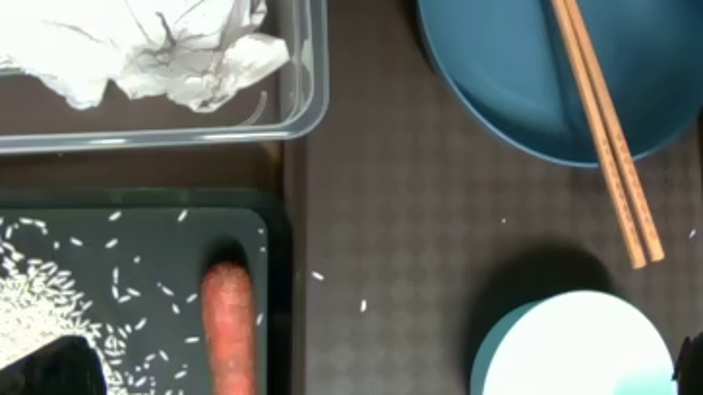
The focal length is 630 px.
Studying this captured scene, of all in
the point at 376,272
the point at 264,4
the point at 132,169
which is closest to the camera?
the point at 264,4

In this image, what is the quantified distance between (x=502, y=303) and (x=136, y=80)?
24.9 cm

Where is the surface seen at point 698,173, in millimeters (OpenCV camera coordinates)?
(241, -17, 423)

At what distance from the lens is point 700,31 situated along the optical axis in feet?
1.257

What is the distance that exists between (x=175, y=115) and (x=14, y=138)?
0.259 ft

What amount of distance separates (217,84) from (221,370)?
0.485 ft

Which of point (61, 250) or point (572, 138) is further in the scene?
point (572, 138)

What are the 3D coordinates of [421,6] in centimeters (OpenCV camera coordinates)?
(3.8, -10.5, 33.6)

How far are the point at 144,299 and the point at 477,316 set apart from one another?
19.3cm

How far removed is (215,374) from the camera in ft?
1.117

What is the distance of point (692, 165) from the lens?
0.422m

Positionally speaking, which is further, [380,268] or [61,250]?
[380,268]

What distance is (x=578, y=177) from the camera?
1.326 feet

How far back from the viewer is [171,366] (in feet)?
1.152

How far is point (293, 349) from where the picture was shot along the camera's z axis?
0.363 m

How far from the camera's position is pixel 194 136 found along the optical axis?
330mm

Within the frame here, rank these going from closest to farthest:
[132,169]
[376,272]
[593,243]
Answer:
[132,169] < [376,272] < [593,243]

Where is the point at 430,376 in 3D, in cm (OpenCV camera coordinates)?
(4.8, 10.6, 38.1)

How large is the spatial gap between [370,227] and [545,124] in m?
0.131

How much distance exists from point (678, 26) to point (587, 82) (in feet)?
0.305

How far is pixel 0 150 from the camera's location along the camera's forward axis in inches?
12.62

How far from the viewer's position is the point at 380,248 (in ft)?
1.236

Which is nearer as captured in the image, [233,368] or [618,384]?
[233,368]
